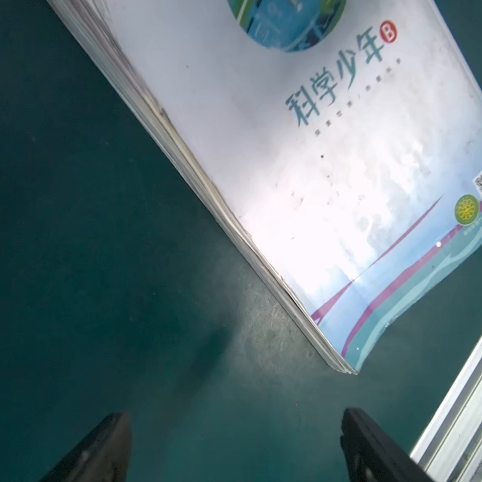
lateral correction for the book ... 0.04 metres to the right
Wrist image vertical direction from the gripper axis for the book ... up
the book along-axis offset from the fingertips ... 0.09 metres
